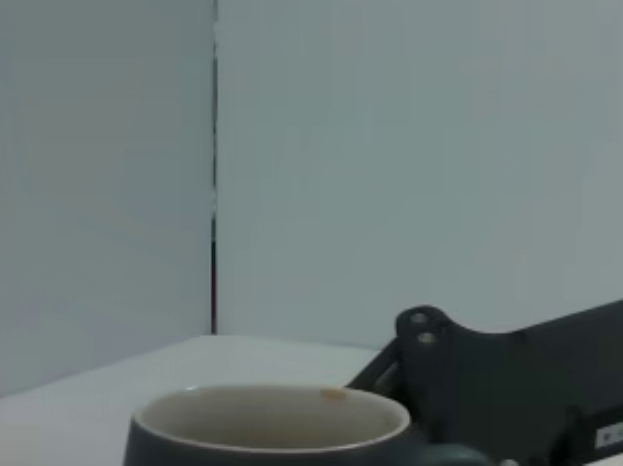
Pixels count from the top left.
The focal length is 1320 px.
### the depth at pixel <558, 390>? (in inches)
Its depth is about 17.6 inches.

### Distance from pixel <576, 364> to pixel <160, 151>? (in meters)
0.460 meters

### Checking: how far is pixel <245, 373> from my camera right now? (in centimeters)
About 82.0 centimeters.

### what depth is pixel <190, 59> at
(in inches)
It's about 34.8 inches away.

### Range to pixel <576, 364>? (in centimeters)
45.0 centimeters from the camera.

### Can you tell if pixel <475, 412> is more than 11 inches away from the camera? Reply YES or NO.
YES

